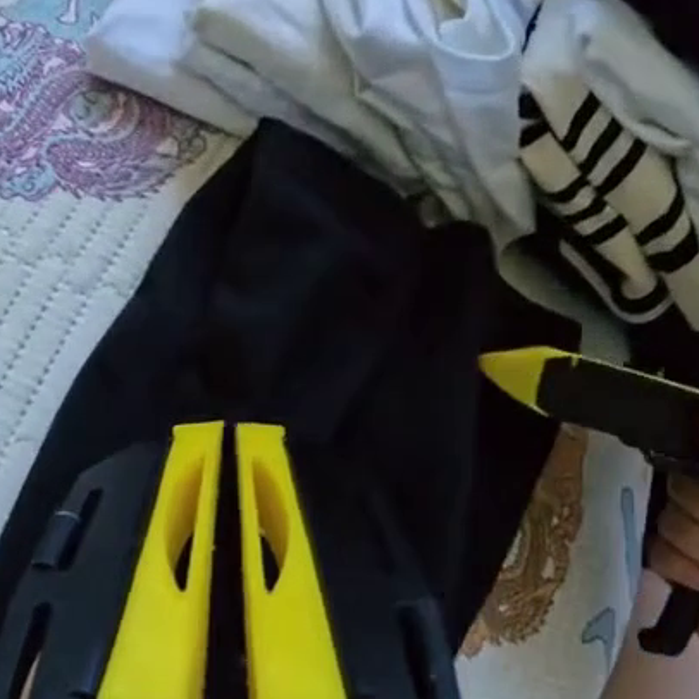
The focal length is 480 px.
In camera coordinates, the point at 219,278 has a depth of 22.3 centimetres.
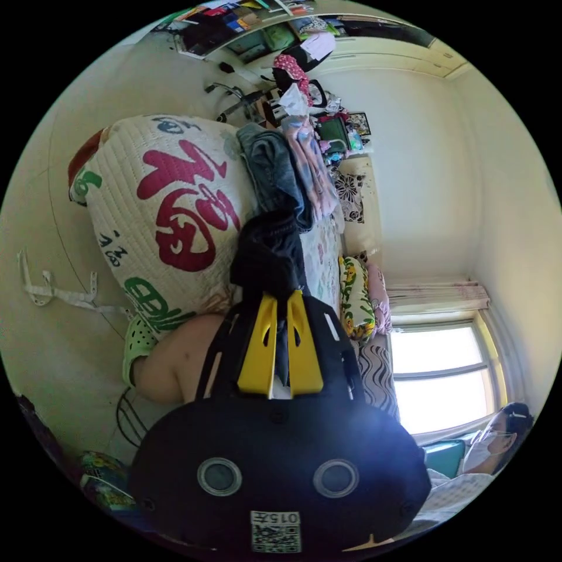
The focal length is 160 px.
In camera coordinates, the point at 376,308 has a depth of 177.4 centimetres.
